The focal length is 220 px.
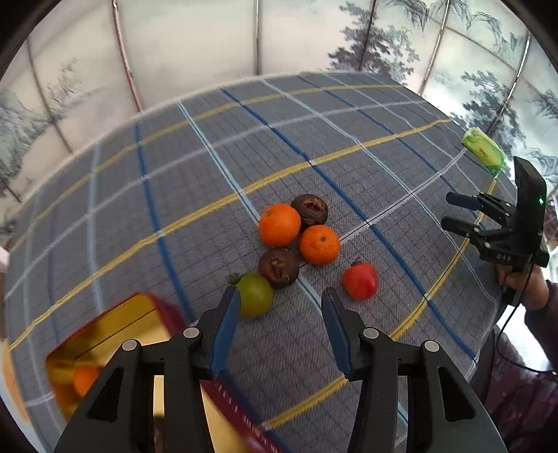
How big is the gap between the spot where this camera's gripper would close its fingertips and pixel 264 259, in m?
0.057

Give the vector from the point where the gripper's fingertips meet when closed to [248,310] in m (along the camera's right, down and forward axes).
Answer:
(-0.024, 0.022, 0.024)

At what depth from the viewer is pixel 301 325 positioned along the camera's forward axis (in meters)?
0.173

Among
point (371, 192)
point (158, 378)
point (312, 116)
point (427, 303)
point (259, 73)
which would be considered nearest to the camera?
point (158, 378)

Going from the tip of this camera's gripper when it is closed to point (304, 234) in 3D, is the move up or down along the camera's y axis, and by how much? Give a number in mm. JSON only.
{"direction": "up", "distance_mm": 36}

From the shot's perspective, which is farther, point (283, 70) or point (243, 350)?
point (283, 70)

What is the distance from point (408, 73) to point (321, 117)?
1.021m

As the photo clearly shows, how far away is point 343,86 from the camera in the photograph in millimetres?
442

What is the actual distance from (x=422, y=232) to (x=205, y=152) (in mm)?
311

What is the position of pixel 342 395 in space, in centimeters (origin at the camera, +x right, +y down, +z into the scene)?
(5.4, 13.8, 14.1)

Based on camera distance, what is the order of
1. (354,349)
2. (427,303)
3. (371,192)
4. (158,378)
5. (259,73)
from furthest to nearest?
(259,73), (371,192), (427,303), (158,378), (354,349)

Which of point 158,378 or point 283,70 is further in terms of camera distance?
point 283,70

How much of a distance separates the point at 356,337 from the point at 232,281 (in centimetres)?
11.7

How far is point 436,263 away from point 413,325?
0.085 metres

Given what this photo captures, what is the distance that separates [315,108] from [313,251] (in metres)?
0.309

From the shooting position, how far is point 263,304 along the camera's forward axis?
157mm

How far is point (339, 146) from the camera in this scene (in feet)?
0.969

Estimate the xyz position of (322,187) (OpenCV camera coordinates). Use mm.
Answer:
(51, -58, 249)

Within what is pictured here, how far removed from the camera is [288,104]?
1.169ft

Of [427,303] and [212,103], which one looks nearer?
[427,303]

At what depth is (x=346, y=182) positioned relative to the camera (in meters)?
0.257

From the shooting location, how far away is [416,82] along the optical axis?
2.650 feet

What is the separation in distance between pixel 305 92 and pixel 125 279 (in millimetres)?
476

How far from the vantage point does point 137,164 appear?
266 mm

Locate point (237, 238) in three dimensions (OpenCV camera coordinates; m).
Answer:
(-0.042, 0.003, 0.211)

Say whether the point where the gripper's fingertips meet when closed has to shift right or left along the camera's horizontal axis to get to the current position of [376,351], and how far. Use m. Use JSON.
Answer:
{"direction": "right", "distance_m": 0.034}

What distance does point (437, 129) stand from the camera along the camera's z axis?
0.381 meters
